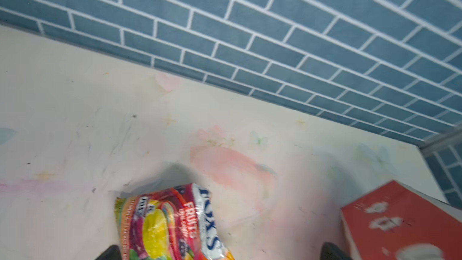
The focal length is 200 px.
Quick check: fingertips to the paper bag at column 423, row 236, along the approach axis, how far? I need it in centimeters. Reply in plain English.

The gripper's remaining advance to be level with the paper bag at column 423, row 236 is 9.9cm.

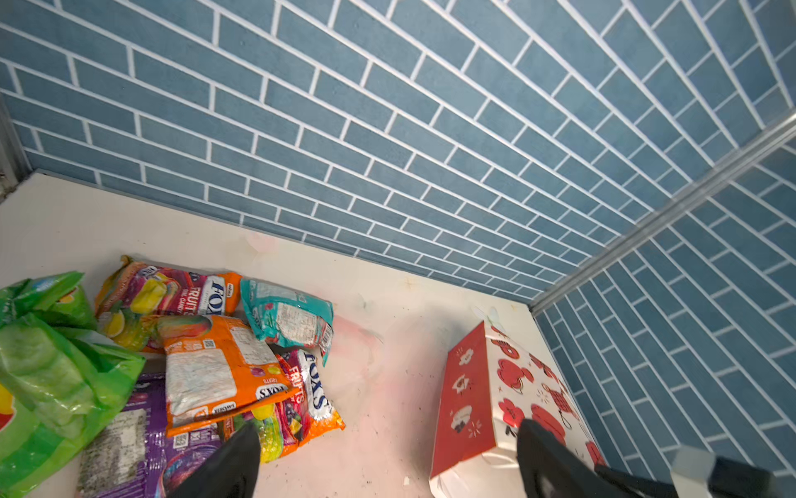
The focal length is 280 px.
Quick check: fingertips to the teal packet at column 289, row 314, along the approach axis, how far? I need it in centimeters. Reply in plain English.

The gripper's remaining advance to be level with the teal packet at column 289, row 314 is 27.2cm.

